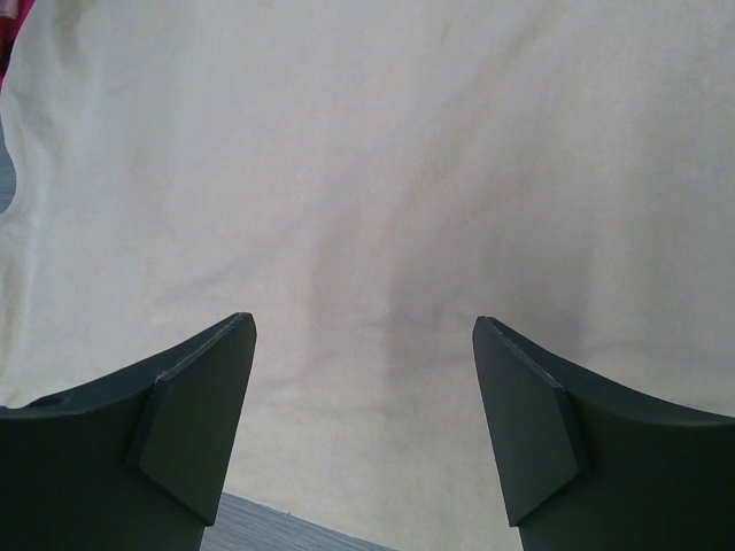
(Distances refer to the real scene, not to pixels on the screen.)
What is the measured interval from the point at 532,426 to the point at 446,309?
0.126 metres

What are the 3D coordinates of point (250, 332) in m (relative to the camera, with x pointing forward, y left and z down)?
(0.150, 0.040, 0.019)

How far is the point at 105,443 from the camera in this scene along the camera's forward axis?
0.068 m

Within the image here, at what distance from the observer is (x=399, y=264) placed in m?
0.238

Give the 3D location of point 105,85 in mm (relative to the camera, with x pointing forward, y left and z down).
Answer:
(381, 226, -162)

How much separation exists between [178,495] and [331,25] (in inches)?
10.56

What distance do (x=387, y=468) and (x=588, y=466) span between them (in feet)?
0.570

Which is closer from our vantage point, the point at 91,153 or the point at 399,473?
the point at 399,473

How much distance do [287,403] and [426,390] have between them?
88 mm

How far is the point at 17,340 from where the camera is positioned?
41.1 cm

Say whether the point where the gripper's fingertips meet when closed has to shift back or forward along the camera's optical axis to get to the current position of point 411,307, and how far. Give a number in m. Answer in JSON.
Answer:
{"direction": "forward", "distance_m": 0.083}

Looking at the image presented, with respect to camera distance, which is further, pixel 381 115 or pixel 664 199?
pixel 381 115

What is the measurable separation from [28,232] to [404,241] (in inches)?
15.27

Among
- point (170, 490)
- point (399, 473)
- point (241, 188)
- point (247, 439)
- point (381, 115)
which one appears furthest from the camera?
point (241, 188)

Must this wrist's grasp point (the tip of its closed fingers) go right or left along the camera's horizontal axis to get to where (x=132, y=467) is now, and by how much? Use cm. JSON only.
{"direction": "left", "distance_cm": 3.8}

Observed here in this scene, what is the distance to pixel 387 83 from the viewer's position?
25.1cm

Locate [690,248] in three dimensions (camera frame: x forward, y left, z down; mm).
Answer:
(178, -129, -11)

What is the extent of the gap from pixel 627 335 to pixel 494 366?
0.092 m

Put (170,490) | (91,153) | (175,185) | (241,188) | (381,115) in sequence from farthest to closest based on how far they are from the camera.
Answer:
1. (91,153)
2. (175,185)
3. (241,188)
4. (381,115)
5. (170,490)

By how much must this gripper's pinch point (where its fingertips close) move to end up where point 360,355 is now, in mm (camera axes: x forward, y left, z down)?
(95, 2, 26)

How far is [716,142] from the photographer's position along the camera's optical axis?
177 millimetres

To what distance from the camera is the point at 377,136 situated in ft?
0.822

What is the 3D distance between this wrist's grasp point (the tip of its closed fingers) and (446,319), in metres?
0.085

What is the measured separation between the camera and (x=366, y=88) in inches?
10.11

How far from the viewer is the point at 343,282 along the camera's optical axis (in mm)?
253

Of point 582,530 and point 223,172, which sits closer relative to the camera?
point 582,530

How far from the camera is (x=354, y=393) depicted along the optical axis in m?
0.244
